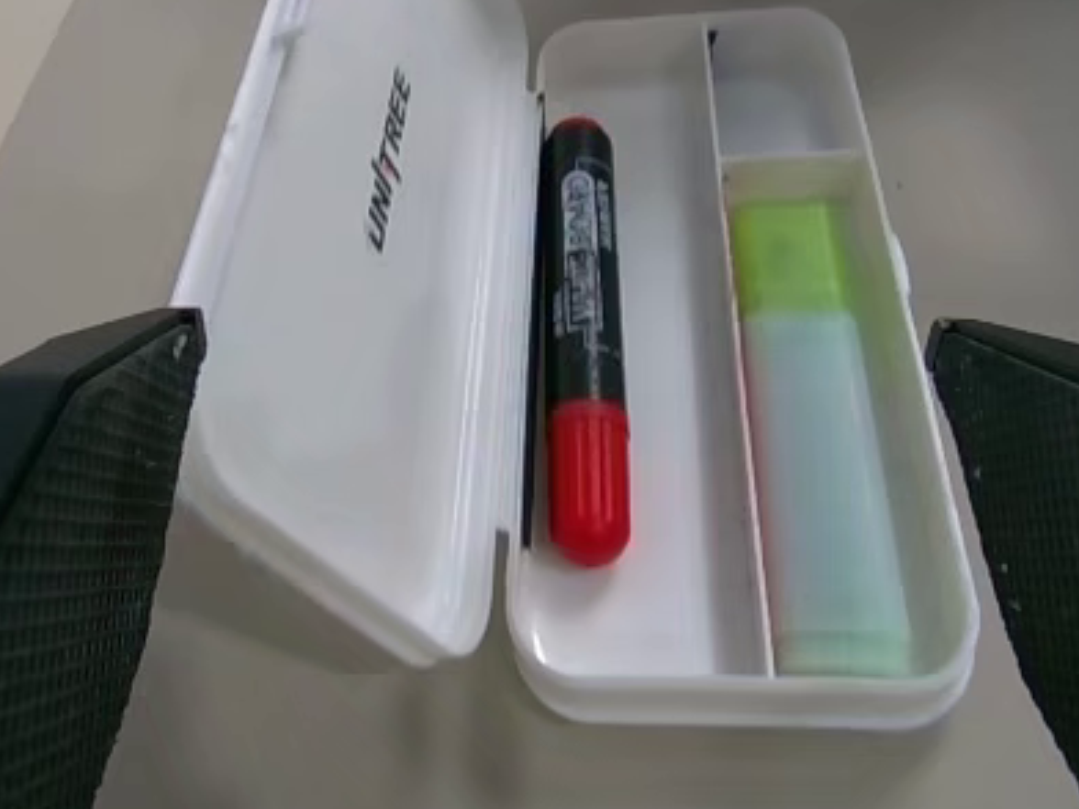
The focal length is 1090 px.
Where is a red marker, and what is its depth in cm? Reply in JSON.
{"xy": [587, 389], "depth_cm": 22.6}
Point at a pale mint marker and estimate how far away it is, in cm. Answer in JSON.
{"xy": [838, 601], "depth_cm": 20.4}
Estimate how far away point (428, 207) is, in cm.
23.4
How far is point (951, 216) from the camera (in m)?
0.27
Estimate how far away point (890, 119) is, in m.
0.29
